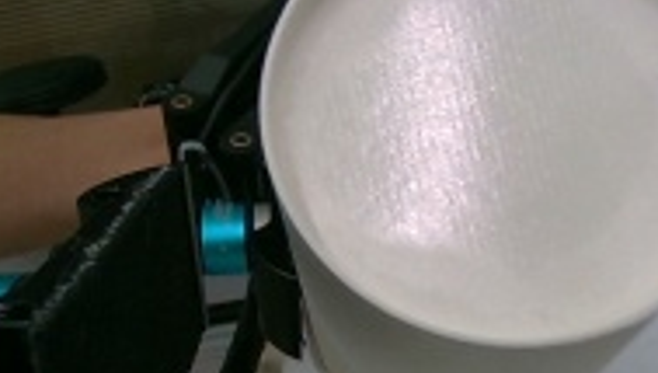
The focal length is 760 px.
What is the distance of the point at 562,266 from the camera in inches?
3.53

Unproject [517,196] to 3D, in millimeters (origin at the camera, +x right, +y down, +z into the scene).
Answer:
(24, 1, 93)

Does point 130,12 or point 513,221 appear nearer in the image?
point 513,221

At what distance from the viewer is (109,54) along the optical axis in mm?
2415

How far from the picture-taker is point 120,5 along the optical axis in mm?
2356

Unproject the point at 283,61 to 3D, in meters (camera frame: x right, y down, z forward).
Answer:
(-0.005, -0.016, 0.099)

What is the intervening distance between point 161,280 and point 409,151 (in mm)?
35

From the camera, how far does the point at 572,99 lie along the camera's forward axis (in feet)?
0.32

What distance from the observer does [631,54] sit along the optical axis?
0.325 feet

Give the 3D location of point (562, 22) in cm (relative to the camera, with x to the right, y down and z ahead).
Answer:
(3.2, -2.2, 10.1)

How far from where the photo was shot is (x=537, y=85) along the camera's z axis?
98mm

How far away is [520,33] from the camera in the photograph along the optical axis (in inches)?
3.96

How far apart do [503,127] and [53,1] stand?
2.43 metres

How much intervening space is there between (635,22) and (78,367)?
0.08m

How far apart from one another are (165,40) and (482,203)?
2414 mm

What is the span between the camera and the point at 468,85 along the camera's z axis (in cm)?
9.8

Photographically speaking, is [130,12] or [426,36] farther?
[130,12]

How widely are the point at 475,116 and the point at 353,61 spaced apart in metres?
0.02

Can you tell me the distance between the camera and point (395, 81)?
0.10 meters
